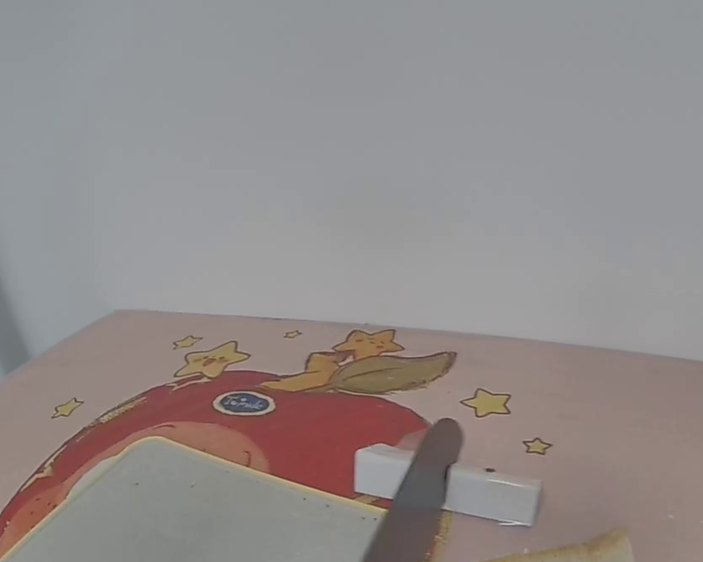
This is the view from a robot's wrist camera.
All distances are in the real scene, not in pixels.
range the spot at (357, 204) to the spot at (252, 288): 7.4 inches
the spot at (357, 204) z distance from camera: 19.0 inches
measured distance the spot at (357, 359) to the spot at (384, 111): 9.8 inches
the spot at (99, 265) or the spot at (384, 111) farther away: The spot at (99, 265)
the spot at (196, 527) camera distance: 9.8 inches
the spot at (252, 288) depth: 23.0 inches
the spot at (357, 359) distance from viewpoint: 17.5 inches
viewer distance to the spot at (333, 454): 11.9 inches
